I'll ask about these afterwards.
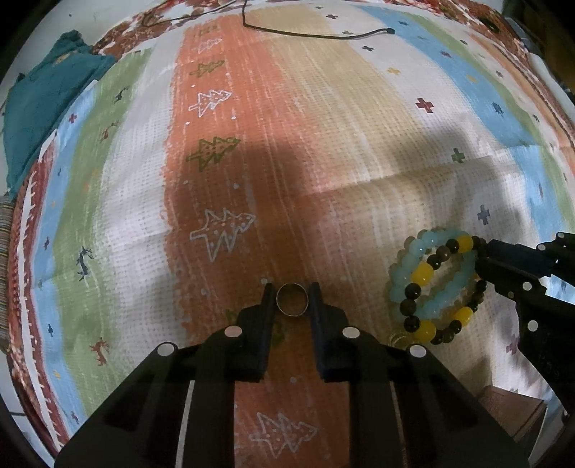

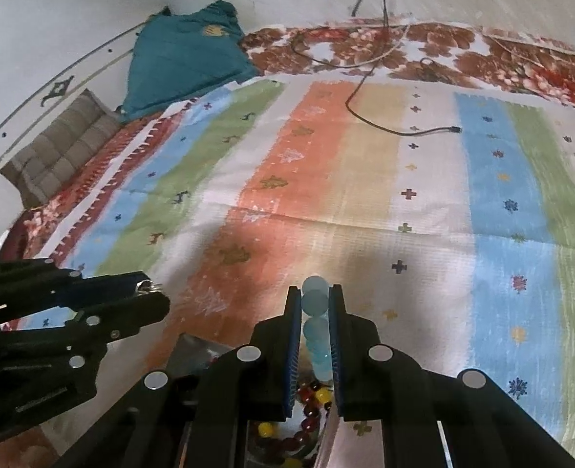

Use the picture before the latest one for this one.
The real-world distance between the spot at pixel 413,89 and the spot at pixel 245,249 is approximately 21.4 centimeters.
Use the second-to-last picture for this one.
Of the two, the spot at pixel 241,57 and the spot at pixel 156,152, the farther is the spot at pixel 241,57.
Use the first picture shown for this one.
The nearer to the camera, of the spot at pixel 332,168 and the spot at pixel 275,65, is the spot at pixel 332,168.
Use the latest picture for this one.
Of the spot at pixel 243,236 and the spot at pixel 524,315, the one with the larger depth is the spot at pixel 243,236.
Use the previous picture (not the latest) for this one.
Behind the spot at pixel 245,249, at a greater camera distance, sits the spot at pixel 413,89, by 3.0 centimeters.
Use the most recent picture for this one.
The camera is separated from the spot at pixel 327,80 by 62.2 centimeters.
